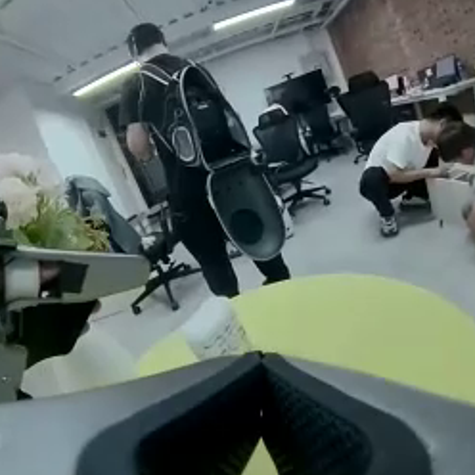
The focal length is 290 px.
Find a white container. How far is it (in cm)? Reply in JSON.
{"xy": [211, 330], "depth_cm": 32.1}
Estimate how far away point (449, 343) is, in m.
0.258
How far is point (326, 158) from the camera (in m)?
5.359
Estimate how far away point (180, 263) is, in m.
2.653
